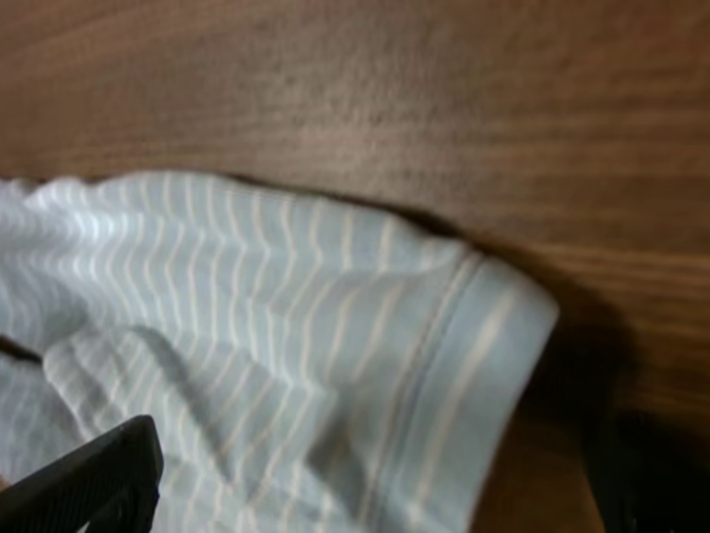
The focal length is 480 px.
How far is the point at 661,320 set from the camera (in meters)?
0.084

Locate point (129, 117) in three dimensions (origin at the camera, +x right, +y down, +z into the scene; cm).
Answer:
(-7.6, -5.0, 16.6)

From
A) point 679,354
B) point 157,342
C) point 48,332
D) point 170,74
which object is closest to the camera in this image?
point 679,354

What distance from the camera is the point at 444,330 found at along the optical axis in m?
0.096

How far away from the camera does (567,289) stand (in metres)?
0.093

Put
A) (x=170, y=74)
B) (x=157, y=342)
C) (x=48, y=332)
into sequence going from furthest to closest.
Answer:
(x=48, y=332) → (x=157, y=342) → (x=170, y=74)

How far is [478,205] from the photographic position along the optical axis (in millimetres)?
101

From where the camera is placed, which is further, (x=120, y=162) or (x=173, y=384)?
(x=120, y=162)

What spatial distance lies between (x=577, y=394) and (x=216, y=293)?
0.339 feet

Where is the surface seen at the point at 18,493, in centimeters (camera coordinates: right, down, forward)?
(-4.4, 3.0, 6.6)

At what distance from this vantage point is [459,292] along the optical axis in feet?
0.311

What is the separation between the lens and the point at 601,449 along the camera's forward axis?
0.088 metres

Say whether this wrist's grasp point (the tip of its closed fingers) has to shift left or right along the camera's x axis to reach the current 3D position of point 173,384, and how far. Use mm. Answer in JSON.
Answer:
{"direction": "left", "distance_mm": 63}

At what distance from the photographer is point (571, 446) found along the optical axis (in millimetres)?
99

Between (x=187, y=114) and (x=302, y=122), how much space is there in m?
0.046

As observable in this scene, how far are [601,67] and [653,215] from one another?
0.028 metres

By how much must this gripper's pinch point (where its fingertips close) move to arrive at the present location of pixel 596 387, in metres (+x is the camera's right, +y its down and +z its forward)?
(0.043, -0.010, -0.001)

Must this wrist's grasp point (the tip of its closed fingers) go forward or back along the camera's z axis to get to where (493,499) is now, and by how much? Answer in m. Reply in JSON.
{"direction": "forward", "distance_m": 0.018}

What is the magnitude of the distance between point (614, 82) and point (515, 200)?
0.090 feet

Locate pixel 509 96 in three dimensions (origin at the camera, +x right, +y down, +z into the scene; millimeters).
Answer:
(31, -33, 92)

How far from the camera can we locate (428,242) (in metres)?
0.104

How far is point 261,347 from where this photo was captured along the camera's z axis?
0.138m

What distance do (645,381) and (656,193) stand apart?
0.036 meters

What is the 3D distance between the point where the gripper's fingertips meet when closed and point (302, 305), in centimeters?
4.3

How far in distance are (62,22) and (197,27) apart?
7.5 cm

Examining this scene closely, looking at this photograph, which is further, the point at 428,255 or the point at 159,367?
the point at 159,367
